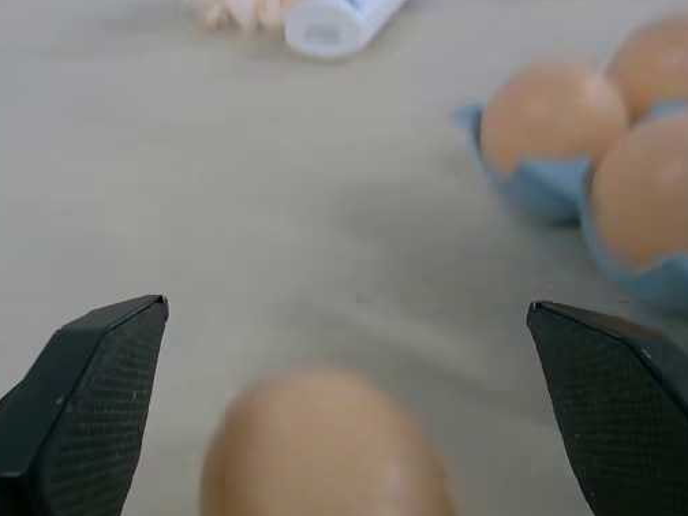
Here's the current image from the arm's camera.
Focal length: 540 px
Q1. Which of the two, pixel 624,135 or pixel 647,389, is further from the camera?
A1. pixel 624,135

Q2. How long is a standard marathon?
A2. About 42.2 kilometres

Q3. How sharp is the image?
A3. The gripper jaws are fairly sharp, but the rest is blurry.

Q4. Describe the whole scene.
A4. Two dark, textured gripper jaws reach in from the lower left and right, with a brown egg at the bottom between them. At the upper right, brown eggs sit in a blue carton on a pale surface. At the top edge, a white cylindrical object and something pale pinkish are partly in view.

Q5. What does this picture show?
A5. A gripper's two dark jaws are open above a pale surface, with a brown egg between them and more brown eggs in a blue carton.

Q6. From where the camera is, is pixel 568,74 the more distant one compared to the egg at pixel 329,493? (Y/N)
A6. Y

